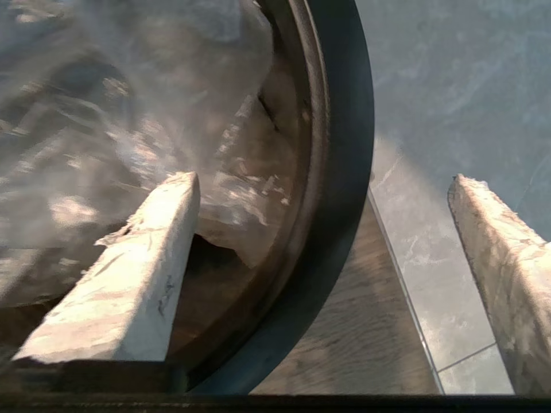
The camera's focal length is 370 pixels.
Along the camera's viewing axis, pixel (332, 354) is 46.9cm out.
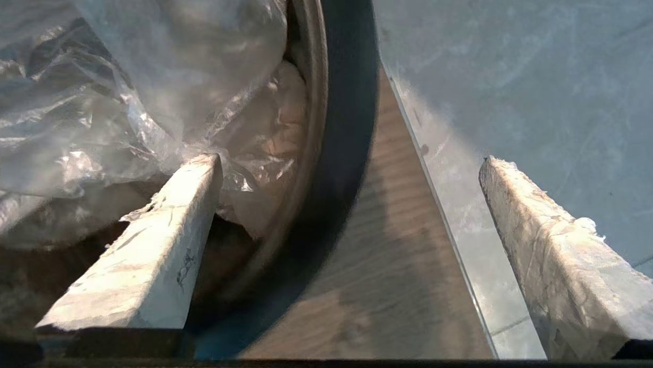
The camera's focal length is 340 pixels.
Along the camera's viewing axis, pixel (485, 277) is 47.4cm out.
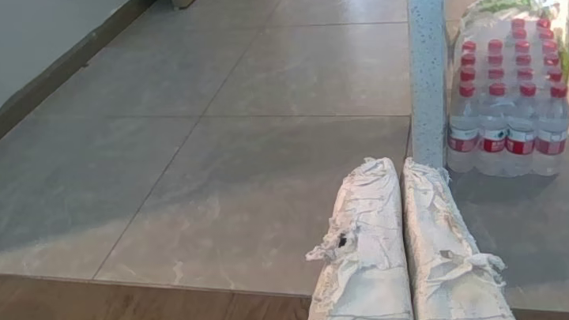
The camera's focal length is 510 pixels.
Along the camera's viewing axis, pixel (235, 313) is 94.6cm out.
